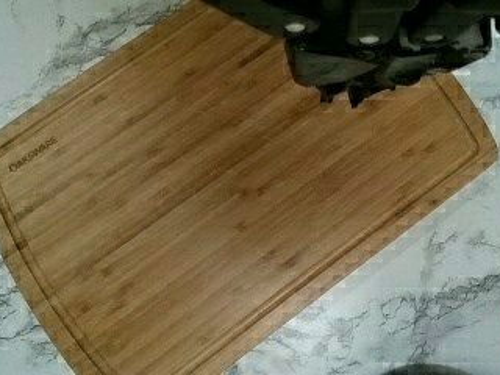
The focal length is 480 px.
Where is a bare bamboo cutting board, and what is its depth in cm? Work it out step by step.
Position in the image: (233, 227)
Endpoints: (137, 37), (314, 298)
Size in pixels = √((314 − 137)² + (298 − 37)²) = 315 px
Actual size ≈ 29.3 cm
Depth = focal length × actual size / size in pixels = 480 × 29.3 / 315 = 44.6 cm
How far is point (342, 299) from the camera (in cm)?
41.8
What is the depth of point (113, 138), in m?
0.442
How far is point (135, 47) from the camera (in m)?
0.461
